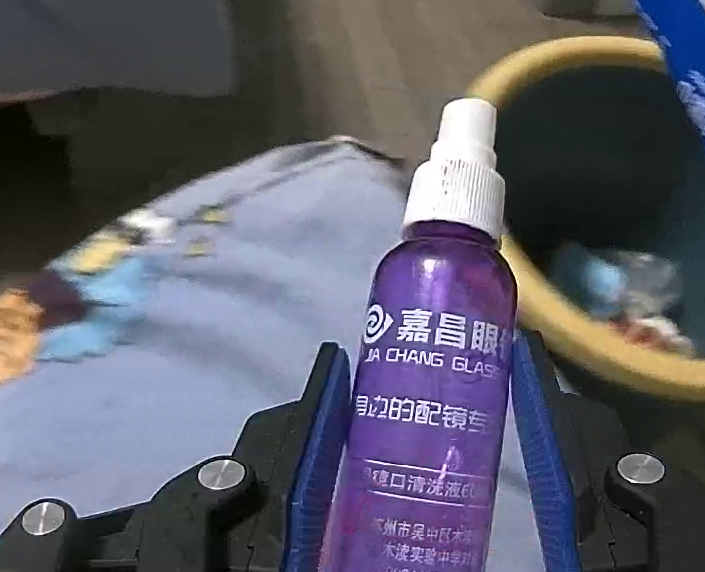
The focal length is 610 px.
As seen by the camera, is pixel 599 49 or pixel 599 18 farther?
pixel 599 18

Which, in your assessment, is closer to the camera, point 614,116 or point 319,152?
point 319,152

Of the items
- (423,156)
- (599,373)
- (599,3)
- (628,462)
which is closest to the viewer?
(628,462)

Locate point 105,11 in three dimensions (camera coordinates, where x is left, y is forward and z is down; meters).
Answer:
(0.206, 0.425, -0.212)

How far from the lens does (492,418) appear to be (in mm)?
111

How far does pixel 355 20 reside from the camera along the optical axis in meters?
0.825

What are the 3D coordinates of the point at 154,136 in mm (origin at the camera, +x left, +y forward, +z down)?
(215, 612, -153)

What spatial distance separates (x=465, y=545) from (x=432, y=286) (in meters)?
0.049

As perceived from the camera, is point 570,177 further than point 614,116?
Yes

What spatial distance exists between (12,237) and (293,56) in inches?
17.16

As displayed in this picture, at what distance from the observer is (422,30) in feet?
2.648

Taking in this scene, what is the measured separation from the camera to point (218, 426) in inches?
10.62

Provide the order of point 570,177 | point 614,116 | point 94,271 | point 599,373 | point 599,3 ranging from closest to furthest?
point 599,373
point 94,271
point 614,116
point 570,177
point 599,3

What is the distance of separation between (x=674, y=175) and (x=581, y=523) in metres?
0.431

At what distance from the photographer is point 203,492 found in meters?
0.076

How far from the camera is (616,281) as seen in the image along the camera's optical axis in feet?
1.488

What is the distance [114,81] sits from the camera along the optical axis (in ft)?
1.572

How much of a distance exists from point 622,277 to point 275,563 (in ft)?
1.477

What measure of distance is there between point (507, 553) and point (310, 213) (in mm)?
195

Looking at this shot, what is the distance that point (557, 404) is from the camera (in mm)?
93

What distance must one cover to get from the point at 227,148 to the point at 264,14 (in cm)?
28.7

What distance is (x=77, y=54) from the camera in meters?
0.447

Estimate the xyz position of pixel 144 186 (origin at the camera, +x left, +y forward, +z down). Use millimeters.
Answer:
(234, 644, -104)
